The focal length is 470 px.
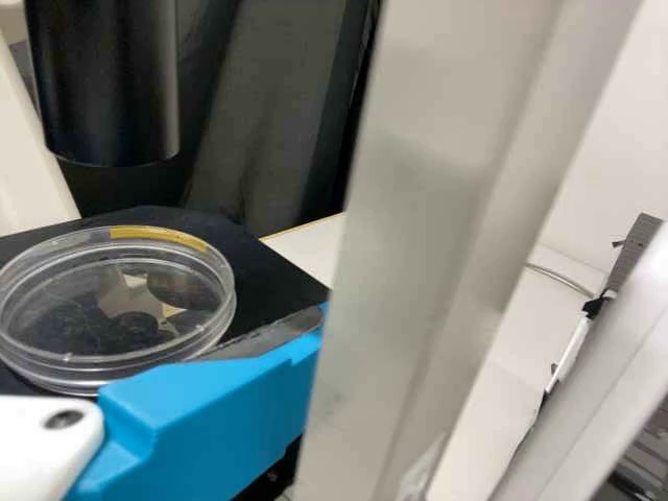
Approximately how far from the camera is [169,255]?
0.803ft

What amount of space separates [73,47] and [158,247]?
0.405 feet

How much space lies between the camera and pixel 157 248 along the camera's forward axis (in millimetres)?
245

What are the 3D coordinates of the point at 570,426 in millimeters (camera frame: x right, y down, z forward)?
(60, 44, 119)

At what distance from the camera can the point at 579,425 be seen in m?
0.12

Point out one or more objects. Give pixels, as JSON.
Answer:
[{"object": "dish", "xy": [116, 303]}]

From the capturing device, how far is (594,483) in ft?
0.39

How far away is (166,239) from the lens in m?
0.25

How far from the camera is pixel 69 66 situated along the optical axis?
0.459 feet

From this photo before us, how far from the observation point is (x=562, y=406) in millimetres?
121

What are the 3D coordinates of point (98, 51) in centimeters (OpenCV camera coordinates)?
(-6.9, -5.8, 13.9)

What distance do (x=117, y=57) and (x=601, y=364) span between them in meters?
0.16

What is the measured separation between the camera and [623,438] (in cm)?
11.3
